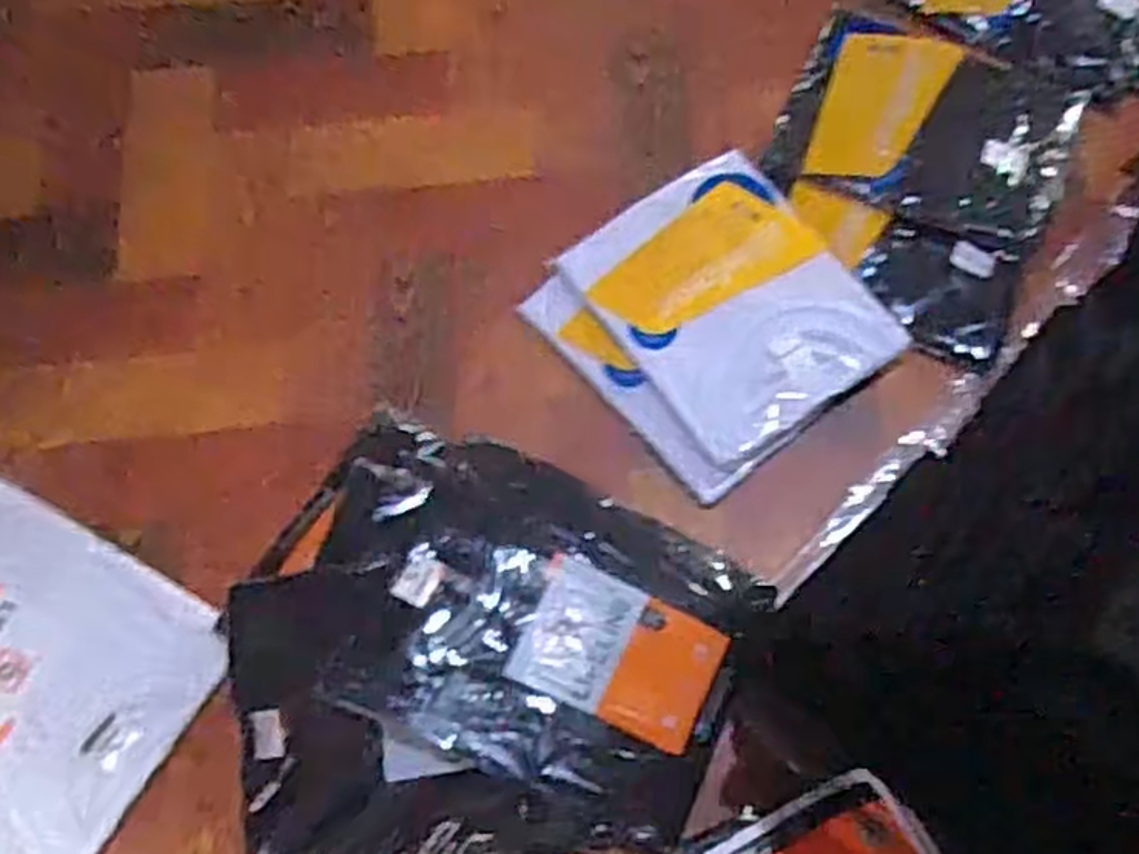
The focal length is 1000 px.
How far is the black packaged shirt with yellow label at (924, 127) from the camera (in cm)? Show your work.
Endpoints: (788, 95), (1065, 173)
Actual size ≈ 25.4 cm
Size in pixels = sqrt((1065 - 788)^2 + (173 - 95)^2) = 288 px
Distance from the camera = focal length * actual size / size in pixels = 1000 * 25.4 / 288 = 88.2 cm
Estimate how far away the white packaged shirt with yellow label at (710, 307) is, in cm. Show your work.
Endpoints: (645, 196), (820, 410)
Actual size ≈ 22.8 cm
Size in pixels = sqrt((820 - 645)^2 + (410 - 196)^2) = 276 px
Distance from the camera = focal length * actual size / size in pixels = 1000 * 22.8 / 276 = 82.6 cm
